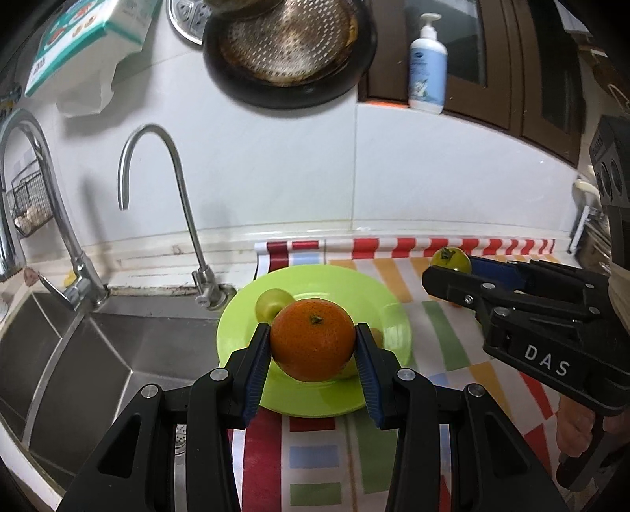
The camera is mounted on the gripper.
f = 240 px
In camera coordinates, the spot at pixel (141, 219) has a depth of 36 cm.
Measured from the camera, the spot at pixel (233, 381) is 7 cm away.
The large round orange near (312, 340) and the lime-green plastic plate near (390, 311) sit about 21 cm from each other.
The distance from the spot at pixel (243, 415) to the spot at pixel (188, 151) is 37 cm.
Seen from the camera, the large round orange near (312, 340) lies at a depth of 10 cm.
Of the spot at pixel (188, 151) and the spot at pixel (271, 377), the one farther from the camera is the spot at pixel (188, 151).
